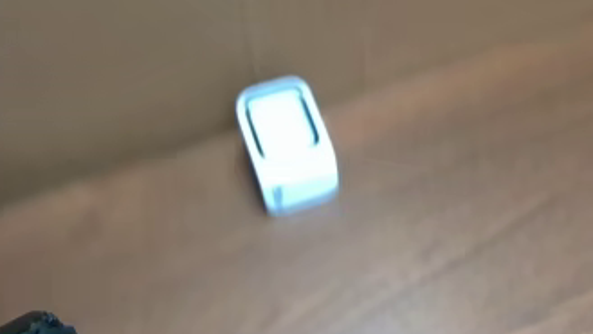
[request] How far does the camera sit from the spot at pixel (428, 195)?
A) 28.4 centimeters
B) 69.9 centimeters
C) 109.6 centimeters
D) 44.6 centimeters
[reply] B
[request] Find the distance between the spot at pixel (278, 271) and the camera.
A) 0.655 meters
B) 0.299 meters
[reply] A
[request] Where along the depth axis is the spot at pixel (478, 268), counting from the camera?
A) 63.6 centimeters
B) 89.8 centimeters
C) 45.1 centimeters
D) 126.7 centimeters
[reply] A
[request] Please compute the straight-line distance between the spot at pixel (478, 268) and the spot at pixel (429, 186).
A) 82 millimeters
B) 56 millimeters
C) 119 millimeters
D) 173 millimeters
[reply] C
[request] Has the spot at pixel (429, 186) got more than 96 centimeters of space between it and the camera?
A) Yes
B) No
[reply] B
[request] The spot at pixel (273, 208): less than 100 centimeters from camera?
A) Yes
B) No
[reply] A
